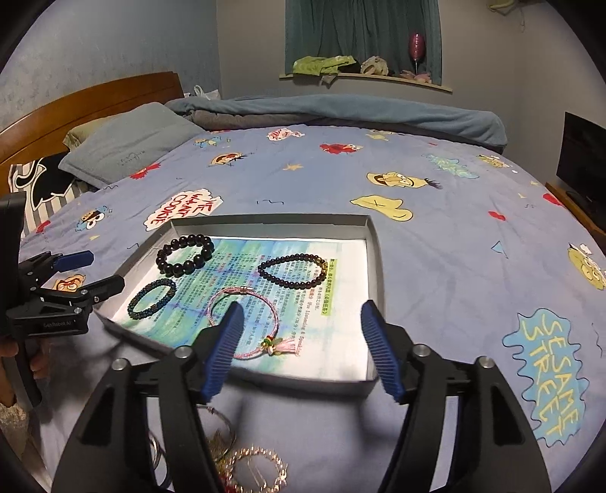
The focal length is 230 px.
between the point at (477,181) and the point at (214,405) which is further from camera
Answer in a sentence.
The more distant is the point at (477,181).

Of the point at (379,83) and the point at (319,205), which has the smaller depth? Answer in a sentence.
That would be the point at (319,205).

Quick one: depth of the point at (341,204) (millimetres)? Answer in a sentence.
It's roughly 358 millimetres from the lens.

Let me know whether the point at (114,241) is farther from the camera than 500 millimetres. Return a boolean.
False

Estimate the true distance between the point at (214,405) and the point at (114,241). Use millimetres. Tell me briefly.
Somewhere around 377 millimetres.

Checking: how far is the point at (314,210) from my camera right now (millimetres)? Tell me briefly.
About 350 millimetres.

